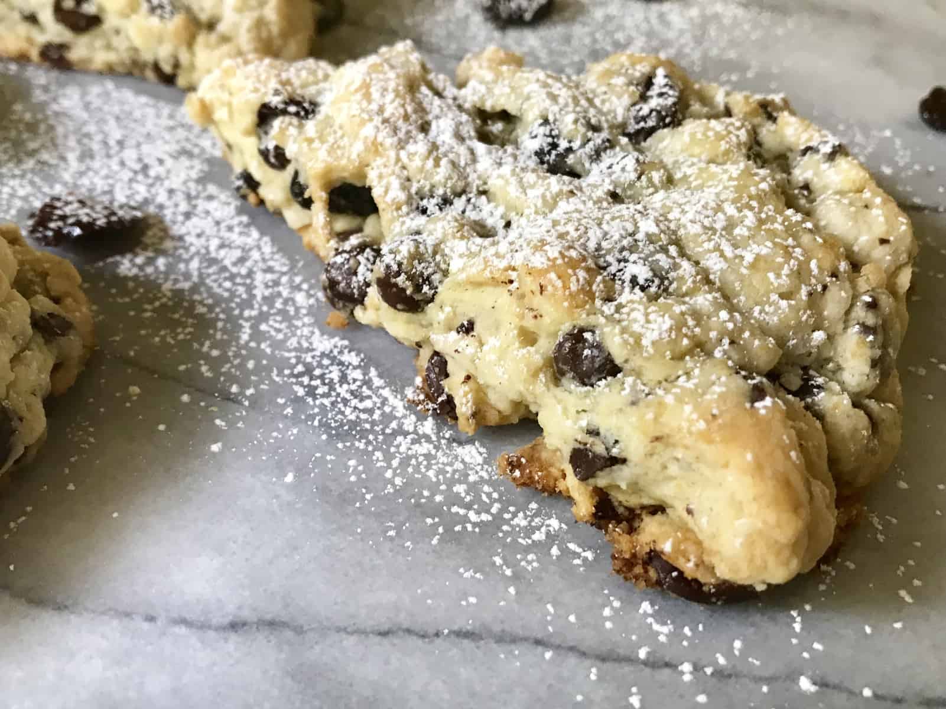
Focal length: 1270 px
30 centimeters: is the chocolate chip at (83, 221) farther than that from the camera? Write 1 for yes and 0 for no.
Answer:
0
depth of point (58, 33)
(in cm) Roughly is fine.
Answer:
20
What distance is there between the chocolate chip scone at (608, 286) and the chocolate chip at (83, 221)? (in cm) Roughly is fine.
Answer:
8
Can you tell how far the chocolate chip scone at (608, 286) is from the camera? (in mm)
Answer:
140
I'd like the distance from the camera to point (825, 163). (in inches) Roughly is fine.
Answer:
6
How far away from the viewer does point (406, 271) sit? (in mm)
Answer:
147
